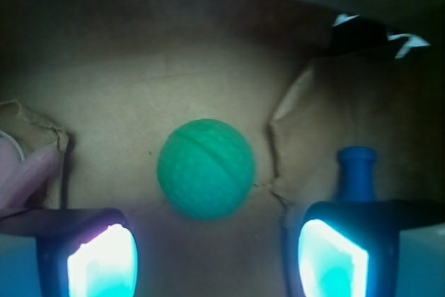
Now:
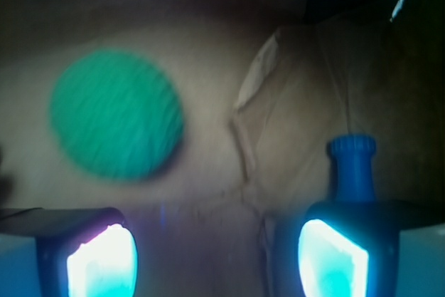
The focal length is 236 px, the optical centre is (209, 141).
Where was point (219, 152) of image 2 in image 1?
[254, 152]
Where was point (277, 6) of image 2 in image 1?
[307, 39]
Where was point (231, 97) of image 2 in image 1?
[266, 108]
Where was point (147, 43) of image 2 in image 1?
[204, 58]
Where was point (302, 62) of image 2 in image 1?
[323, 85]
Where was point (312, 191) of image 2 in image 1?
[324, 189]
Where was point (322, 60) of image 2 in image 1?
[338, 85]
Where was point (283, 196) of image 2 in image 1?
[302, 191]
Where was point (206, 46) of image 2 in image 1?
[250, 66]
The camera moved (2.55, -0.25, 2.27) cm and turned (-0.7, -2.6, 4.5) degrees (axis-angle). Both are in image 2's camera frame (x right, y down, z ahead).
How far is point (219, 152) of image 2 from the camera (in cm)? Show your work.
Match in image 1: (254, 152)
Lens distortion: small
Without the rotation = (254, 152) rotated by (0.7, 2.6, -4.5) degrees = (266, 145)
Parallax in x = 266 - 219 = 47 px
Pixels from centre = 266 - 209 = 57 px
Depth = (focal length * move right - pixels from centre * move ahead) / parallax = (236 * 2.55 - 57 * 2.27) / 47 = (601.8 - 129.39) / 47 = 472.41 / 47 = 10.1 cm
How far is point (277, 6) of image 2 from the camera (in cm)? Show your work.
Match in image 1: (307, 39)
Lens distortion: small
Without the rotation = (307, 39) rotated by (0.7, 2.6, -4.5) degrees = (312, 26)
Parallax in x = 312 - 277 = 35 px
Pixels from centre = 312 - 209 = 103 px
Depth = (focal length * move right - pixels from centre * move ahead) / parallax = (236 * 2.55 - 103 * 2.27) / 35 = (601.8 - 233.81) / 35 = 367.99 / 35 = 10.5 cm
